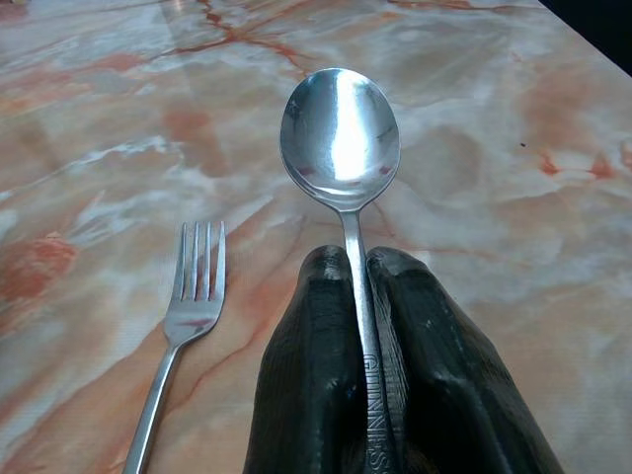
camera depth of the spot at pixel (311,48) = 35.1 centimeters.
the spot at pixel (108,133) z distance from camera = 28.3 centimeters.
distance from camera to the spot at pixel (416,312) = 6.9 centimeters.
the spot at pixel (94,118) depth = 30.3 centimeters.
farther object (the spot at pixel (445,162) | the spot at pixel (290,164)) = The spot at pixel (445,162).
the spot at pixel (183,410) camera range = 13.3 centimeters.
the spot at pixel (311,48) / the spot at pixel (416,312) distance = 33.4 centimeters.
